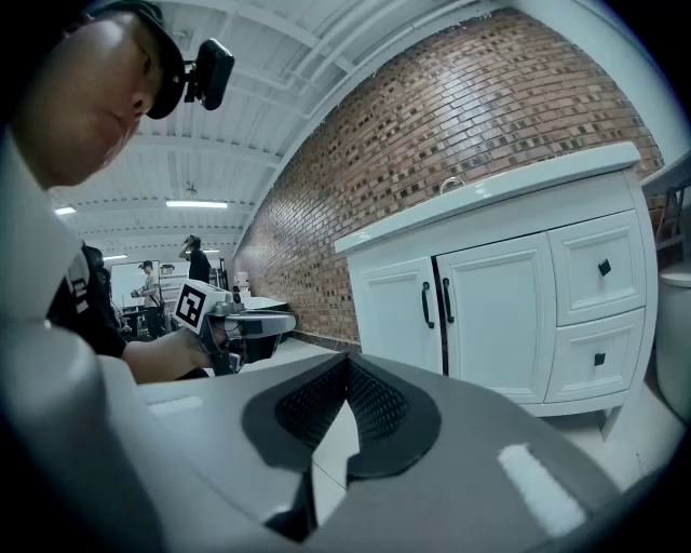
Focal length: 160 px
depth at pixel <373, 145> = 103 cm
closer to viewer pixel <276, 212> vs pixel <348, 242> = Pixel <348, 242>
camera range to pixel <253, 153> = 205 cm
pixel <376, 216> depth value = 109 cm
